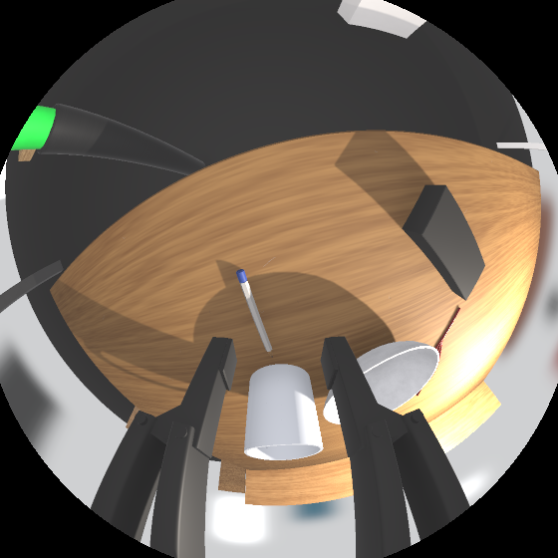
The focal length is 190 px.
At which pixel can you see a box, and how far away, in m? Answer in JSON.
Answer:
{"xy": [445, 238], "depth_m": 0.126}

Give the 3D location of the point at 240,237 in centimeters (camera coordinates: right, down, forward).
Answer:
(-3.3, -3.6, 15.4)

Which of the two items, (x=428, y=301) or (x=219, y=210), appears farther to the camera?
(x=428, y=301)

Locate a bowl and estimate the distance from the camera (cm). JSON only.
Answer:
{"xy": [393, 374], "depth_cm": 23.5}

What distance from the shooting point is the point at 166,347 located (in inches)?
8.00

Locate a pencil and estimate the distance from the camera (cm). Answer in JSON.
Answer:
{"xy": [253, 309], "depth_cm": 17.4}

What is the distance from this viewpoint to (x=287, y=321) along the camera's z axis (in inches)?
7.46

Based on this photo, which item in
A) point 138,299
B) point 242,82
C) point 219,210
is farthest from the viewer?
point 242,82

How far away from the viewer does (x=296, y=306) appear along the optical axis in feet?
0.60

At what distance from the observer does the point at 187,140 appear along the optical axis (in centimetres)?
67.1

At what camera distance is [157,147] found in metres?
0.35

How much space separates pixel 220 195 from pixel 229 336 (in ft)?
0.48

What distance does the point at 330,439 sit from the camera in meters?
0.37

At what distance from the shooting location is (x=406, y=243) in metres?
0.16

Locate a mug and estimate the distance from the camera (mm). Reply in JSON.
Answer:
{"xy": [281, 415], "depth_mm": 149}

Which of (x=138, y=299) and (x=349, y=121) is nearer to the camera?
(x=138, y=299)

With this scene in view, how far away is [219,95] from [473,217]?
1.11 meters

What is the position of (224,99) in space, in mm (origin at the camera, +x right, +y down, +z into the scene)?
(-274, -906, 589)

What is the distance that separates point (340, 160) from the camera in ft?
0.43

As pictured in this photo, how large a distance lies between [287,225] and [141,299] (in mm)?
182

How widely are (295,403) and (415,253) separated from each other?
207mm
